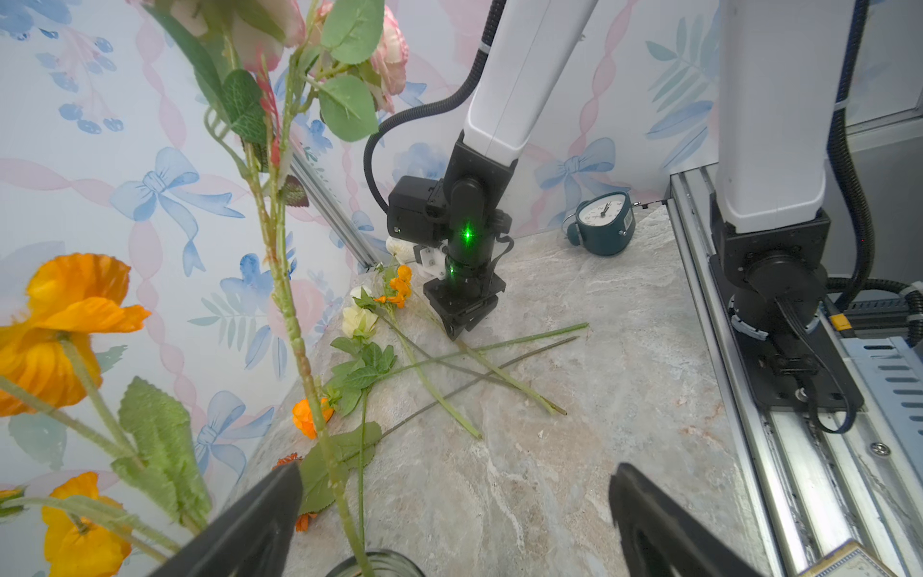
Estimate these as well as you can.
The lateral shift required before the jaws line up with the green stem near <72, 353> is 17.5cm left.
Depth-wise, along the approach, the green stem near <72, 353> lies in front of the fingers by 5.8cm.
